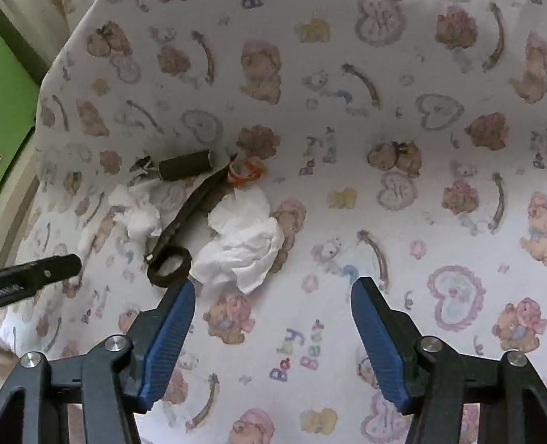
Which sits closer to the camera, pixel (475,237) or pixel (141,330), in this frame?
Pixel (141,330).
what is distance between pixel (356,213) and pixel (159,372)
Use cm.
14.4 cm.
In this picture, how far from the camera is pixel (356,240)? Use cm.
17.7 cm.
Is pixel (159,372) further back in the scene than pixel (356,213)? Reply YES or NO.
NO.
